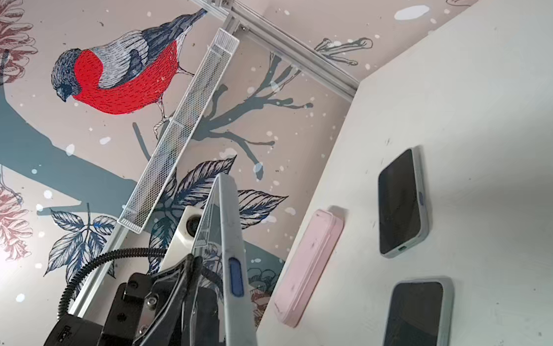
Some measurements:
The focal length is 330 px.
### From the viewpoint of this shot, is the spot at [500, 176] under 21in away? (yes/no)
yes

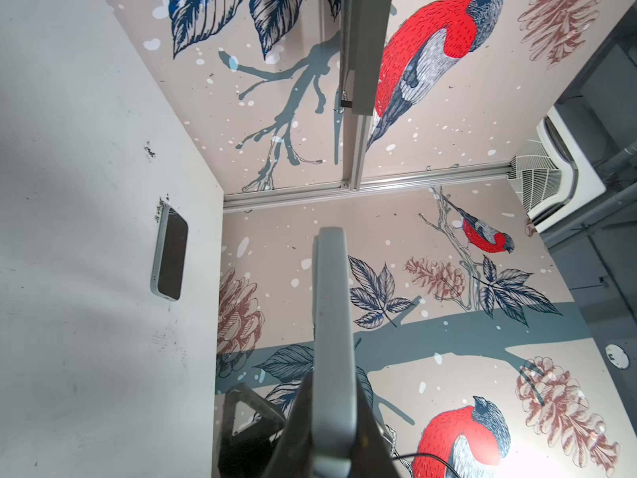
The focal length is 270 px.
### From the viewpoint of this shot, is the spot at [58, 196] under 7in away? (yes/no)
no

